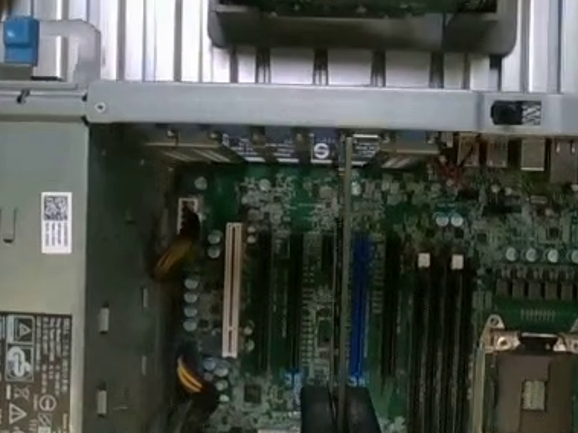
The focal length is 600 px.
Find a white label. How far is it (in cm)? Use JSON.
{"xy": [57, 202], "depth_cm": 24.8}
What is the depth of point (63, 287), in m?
0.249
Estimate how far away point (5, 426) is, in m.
0.251
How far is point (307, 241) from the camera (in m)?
0.392
